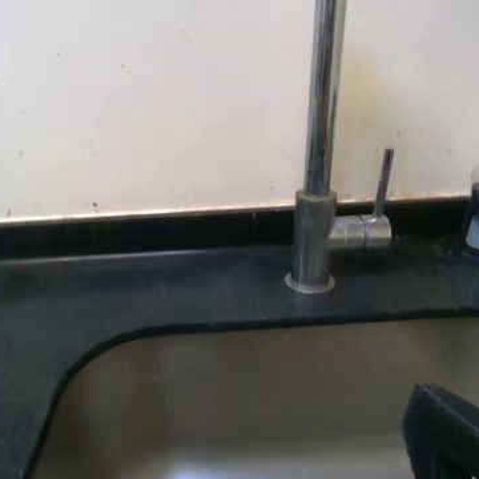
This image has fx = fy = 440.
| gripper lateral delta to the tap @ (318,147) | right 10 cm |
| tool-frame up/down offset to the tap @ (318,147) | down 3 cm |
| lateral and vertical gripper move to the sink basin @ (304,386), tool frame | right 10 cm and down 23 cm |
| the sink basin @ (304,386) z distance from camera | 41 cm |
